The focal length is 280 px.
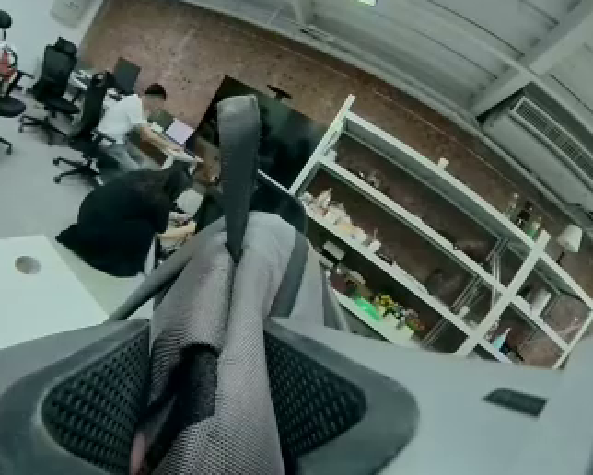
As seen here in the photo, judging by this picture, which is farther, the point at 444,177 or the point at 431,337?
the point at 431,337

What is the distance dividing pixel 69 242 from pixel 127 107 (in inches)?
52.56

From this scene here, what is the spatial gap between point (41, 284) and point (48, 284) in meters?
0.018

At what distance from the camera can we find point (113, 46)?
296.7 cm

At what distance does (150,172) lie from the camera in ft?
5.208

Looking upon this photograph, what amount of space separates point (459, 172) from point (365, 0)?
1.948 metres

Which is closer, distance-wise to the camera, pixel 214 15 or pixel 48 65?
pixel 48 65

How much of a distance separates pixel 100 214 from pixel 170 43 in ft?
9.747

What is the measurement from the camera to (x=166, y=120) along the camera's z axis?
2848 mm

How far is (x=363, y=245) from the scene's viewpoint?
253.9 cm

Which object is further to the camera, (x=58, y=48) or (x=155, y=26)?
(x=155, y=26)

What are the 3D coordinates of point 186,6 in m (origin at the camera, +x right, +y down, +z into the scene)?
(-1.313, -3.223, 2.834)

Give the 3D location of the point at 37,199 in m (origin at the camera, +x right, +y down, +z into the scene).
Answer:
(-1.927, -0.220, 1.491)

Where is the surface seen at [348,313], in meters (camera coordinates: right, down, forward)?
(0.501, 0.712, 2.726)

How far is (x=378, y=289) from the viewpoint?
297.5 cm

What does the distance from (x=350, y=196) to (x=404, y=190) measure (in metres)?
0.562

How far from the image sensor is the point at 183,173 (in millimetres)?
1719

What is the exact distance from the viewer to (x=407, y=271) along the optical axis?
3.030 metres

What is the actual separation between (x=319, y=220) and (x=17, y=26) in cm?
500.4

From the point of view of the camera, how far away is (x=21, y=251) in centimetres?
41.9

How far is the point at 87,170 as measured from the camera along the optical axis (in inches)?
83.48
